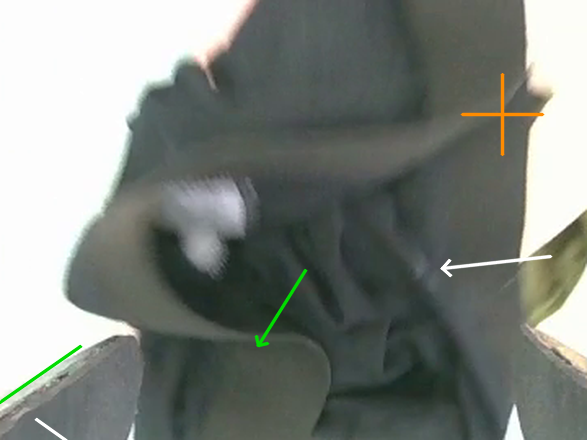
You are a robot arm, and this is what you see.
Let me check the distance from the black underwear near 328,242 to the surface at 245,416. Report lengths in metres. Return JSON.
{"result_m": 0.081}
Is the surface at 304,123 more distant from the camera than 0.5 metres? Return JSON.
{"result": false}
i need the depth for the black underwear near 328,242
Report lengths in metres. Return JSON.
{"result_m": 0.253}
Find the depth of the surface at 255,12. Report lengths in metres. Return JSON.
{"result_m": 0.258}
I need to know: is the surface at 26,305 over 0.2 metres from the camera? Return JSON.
{"result": true}
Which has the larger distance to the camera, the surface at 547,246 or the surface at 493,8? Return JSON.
{"result": "surface at 547,246"}
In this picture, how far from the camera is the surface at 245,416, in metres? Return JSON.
{"result_m": 0.265}
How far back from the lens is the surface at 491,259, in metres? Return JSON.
{"result_m": 0.267}
